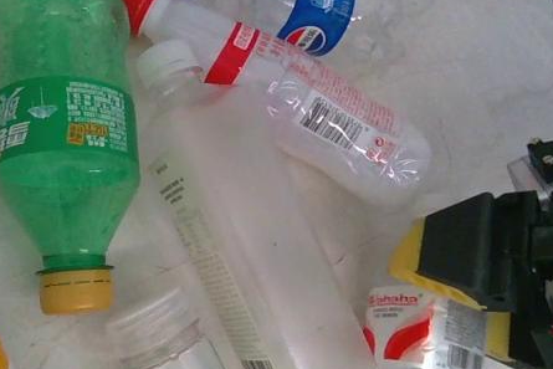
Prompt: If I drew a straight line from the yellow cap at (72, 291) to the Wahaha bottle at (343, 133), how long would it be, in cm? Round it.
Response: 17 cm.

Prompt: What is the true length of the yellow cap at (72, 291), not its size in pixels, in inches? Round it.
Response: 1 in.

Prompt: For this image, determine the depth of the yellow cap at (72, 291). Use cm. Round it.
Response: 20 cm.

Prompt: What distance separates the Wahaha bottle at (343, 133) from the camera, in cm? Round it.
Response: 28 cm.

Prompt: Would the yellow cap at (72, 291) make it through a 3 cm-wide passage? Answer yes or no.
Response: Yes.

